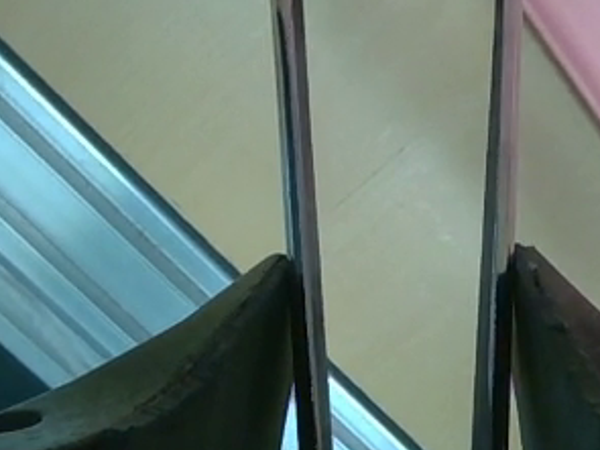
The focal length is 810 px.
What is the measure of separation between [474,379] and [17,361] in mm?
181

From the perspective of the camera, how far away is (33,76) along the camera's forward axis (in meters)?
0.301

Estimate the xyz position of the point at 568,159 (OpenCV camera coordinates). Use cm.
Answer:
(9.4, -2.3, 27.1)

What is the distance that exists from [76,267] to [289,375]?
198 millimetres

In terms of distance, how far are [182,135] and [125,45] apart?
3.7 cm

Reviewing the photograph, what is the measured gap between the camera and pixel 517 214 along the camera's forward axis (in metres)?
0.282

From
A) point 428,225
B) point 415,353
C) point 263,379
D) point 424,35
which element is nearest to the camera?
point 263,379

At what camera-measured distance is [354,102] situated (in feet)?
0.917

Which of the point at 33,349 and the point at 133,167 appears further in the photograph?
the point at 33,349

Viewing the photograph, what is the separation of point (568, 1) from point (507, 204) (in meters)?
0.074

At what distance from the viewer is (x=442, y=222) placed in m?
0.289

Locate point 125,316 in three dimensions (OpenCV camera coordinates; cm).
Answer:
(-6.6, 3.5, 33.0)

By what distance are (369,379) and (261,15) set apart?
14.4 cm

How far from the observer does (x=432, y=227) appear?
0.291 m

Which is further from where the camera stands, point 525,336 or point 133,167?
point 133,167

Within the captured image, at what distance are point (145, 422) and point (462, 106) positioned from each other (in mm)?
214

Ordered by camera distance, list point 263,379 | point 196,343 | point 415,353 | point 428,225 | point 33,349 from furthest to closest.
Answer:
1. point 33,349
2. point 415,353
3. point 428,225
4. point 263,379
5. point 196,343

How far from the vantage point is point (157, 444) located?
0.261ft

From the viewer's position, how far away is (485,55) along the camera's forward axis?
0.868ft

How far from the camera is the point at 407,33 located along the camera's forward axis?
26.7 centimetres

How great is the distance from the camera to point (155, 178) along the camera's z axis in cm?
30.5

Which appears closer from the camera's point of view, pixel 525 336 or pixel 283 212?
pixel 525 336

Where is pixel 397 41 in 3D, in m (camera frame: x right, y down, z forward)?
(0.033, -0.062, 0.269)
